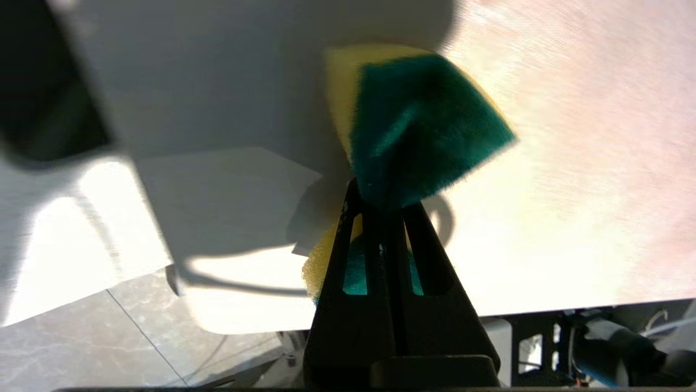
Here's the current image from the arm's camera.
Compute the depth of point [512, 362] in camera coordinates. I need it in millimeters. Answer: approx. 502 millimeters
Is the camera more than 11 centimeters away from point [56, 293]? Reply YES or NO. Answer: YES
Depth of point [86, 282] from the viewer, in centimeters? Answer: approx. 26.0 centimeters
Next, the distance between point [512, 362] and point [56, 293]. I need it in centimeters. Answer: approx. 53.9 centimeters
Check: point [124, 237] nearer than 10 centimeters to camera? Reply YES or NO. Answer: NO
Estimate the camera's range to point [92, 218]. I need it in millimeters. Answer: approx. 241 millimeters
